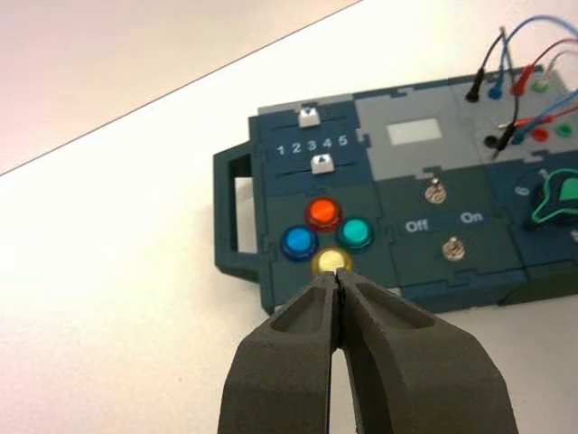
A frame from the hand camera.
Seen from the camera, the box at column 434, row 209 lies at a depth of 13 inches.
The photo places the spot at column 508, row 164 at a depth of 13 inches.
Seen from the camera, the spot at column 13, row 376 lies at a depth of 16 inches.
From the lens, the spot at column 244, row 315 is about 16 inches away.
